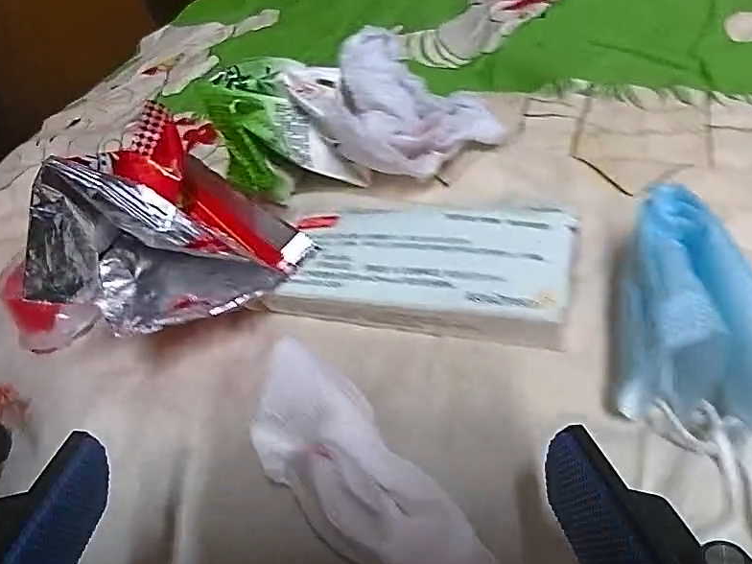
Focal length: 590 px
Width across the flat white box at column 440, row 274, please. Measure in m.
0.041 metres.
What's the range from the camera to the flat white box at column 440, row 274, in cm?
17.1 centimetres.
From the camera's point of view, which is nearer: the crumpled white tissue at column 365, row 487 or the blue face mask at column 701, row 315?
The blue face mask.
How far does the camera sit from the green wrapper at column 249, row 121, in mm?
228 millimetres.
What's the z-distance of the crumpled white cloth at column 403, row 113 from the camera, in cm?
22.6 centimetres.
